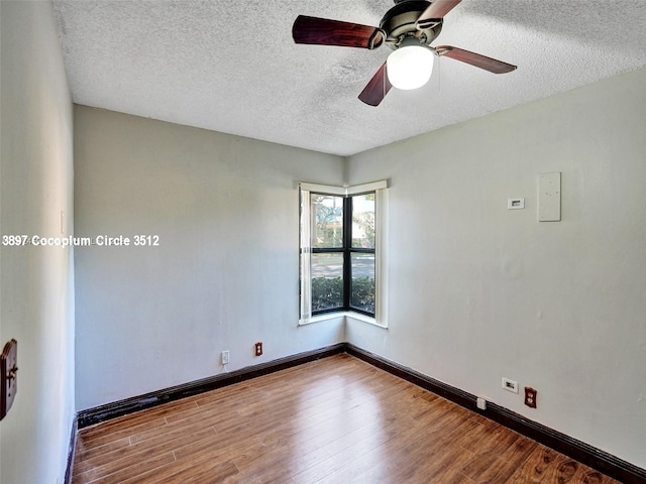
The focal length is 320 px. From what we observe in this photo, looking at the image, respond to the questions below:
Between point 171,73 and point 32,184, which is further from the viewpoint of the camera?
point 171,73

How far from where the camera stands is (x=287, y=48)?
5.36 feet

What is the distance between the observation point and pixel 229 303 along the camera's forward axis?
9.87 feet

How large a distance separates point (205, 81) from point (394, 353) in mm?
2892

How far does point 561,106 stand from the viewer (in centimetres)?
212

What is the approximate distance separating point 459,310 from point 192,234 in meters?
2.39

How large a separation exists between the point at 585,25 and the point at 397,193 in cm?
192

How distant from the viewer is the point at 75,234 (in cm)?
229

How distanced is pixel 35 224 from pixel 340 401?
8.03 ft

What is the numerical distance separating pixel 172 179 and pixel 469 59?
232cm

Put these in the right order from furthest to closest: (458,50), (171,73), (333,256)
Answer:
(333,256)
(171,73)
(458,50)

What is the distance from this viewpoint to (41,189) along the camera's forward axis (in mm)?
1144

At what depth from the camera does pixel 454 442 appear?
219 centimetres

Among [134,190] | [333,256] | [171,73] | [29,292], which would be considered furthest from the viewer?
[333,256]

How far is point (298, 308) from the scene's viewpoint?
11.4 feet

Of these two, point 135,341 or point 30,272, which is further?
point 135,341

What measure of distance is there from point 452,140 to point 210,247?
2331mm

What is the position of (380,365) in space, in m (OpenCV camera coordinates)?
(0.60, 1.30, 3.37)

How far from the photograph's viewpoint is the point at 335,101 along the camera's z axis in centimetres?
226

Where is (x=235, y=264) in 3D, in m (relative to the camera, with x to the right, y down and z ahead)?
(-0.83, 0.22, 3.05)

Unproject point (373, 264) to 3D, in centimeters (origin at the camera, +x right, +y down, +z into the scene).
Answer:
(57, 26, 360)

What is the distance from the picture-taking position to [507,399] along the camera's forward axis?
2.39 m

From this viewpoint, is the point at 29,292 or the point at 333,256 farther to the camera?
the point at 333,256
